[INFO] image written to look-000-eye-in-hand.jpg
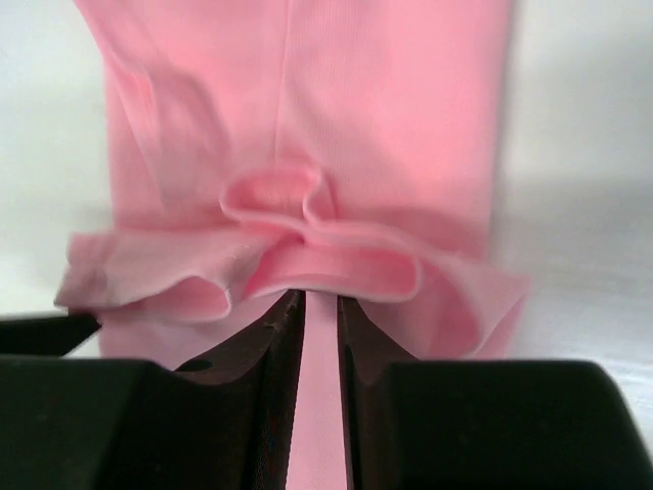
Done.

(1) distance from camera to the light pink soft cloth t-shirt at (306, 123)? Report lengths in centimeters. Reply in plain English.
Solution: The light pink soft cloth t-shirt at (306, 123) is at a depth of 17 centimetres.
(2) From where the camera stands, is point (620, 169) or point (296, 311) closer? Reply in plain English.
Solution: Of point (620, 169) and point (296, 311), nearest the camera position is point (296, 311).
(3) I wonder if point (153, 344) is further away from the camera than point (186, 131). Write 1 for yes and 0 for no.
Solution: 1
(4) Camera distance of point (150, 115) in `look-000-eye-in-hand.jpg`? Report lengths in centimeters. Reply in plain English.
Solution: The camera is separated from point (150, 115) in `look-000-eye-in-hand.jpg` by 19 centimetres.
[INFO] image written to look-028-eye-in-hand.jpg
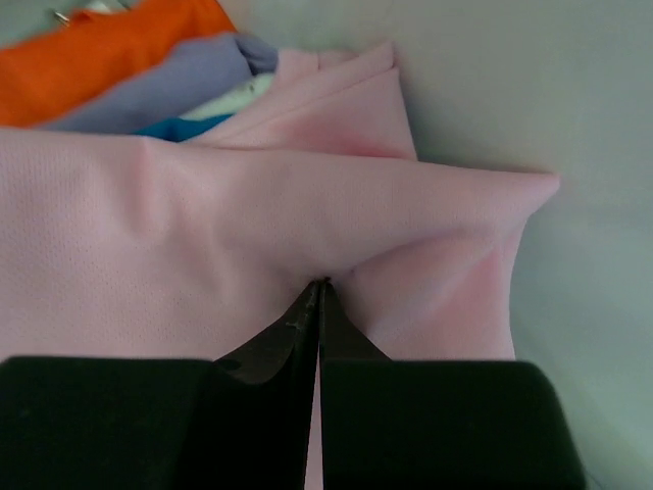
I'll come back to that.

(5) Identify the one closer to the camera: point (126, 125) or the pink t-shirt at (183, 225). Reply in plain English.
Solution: In this photo, of point (126, 125) and the pink t-shirt at (183, 225), the one closer to the camera is the pink t-shirt at (183, 225).
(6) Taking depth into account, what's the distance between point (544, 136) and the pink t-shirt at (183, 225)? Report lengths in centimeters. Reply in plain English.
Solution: Point (544, 136) and the pink t-shirt at (183, 225) are 12 centimetres apart.
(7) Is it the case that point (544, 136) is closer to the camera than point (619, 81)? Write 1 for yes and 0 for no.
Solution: 0
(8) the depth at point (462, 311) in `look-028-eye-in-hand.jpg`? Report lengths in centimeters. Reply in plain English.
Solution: The depth at point (462, 311) in `look-028-eye-in-hand.jpg` is 15 centimetres.
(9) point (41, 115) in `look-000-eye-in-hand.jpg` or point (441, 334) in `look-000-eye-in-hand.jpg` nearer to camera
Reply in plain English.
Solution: Of point (41, 115) in `look-000-eye-in-hand.jpg` and point (441, 334) in `look-000-eye-in-hand.jpg`, the lower depth value goes to point (441, 334) in `look-000-eye-in-hand.jpg`.
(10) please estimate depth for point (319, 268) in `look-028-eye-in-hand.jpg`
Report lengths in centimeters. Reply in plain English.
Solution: Looking through the camera, point (319, 268) in `look-028-eye-in-hand.jpg` is about 15 centimetres away.
